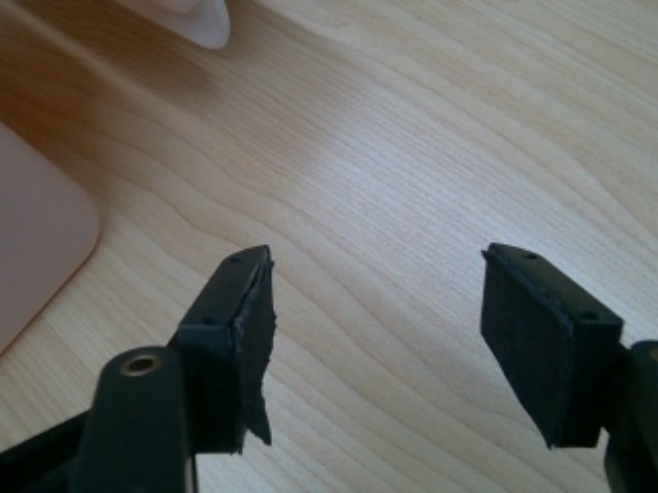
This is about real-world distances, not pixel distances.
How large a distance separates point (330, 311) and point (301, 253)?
0.027 m

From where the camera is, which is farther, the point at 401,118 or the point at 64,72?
the point at 64,72

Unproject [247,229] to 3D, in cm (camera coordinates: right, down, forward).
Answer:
(-3.4, -0.7, 19.1)

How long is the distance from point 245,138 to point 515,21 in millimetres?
143

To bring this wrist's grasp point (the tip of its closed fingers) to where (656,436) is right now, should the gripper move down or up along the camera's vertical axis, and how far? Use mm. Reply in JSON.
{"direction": "down", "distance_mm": 18}

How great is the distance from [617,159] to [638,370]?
0.156 m

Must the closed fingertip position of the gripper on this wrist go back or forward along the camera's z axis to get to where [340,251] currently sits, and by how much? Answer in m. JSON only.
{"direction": "forward", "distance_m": 0.072}

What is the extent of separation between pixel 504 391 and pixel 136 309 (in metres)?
0.146

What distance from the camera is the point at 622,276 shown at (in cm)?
17.0

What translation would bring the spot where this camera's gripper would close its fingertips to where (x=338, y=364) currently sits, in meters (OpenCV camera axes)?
(-0.009, 0.038, 0.057)

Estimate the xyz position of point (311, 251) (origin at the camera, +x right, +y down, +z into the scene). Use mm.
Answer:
(-7, 2, 185)

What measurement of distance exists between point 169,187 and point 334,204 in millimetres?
74

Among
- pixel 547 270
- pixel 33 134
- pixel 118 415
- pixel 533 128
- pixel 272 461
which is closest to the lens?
pixel 118 415

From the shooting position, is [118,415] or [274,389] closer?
[118,415]

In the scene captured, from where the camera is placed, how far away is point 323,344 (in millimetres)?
172

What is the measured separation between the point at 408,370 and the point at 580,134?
12.8cm

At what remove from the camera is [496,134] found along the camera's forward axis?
195 millimetres

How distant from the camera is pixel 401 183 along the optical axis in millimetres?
191

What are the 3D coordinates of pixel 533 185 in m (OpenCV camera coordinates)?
(0.086, -0.026, 0.186)

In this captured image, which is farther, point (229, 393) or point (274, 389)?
point (274, 389)

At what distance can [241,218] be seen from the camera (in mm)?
193

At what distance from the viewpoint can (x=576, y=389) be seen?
0.071 meters

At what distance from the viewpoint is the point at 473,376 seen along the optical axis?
0.163 metres

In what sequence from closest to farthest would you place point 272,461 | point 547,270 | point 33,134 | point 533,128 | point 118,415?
point 118,415 < point 547,270 < point 272,461 < point 533,128 < point 33,134

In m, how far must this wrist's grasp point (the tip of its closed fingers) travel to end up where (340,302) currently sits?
0.067

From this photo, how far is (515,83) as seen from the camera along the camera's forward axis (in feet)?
0.666

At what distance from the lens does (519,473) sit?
15.1 cm
